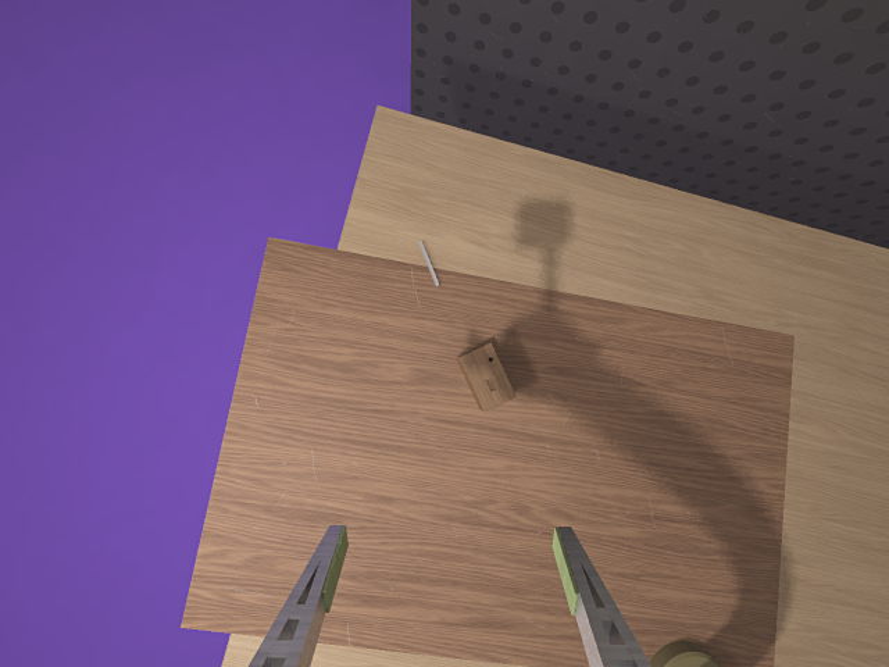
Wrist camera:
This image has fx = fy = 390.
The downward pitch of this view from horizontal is 82°.
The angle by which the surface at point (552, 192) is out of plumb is 90°.
